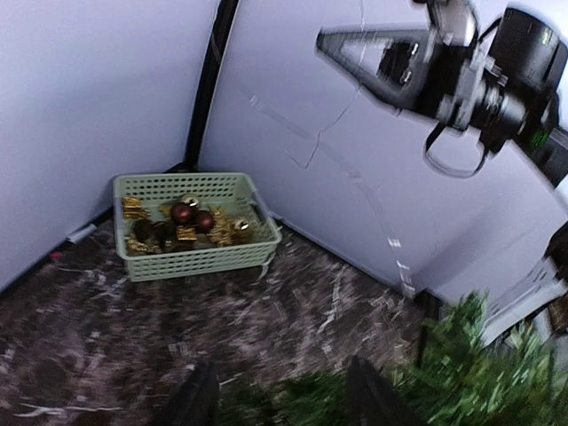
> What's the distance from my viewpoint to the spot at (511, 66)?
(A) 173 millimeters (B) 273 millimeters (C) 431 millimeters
A
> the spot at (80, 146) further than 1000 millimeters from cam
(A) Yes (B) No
B
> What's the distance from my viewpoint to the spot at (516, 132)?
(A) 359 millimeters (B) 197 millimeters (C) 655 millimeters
B
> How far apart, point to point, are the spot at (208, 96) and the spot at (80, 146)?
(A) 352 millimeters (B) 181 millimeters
A
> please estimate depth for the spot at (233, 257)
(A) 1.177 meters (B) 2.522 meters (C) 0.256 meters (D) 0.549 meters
D
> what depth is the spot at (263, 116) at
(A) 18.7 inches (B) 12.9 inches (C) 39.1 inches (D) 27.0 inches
D
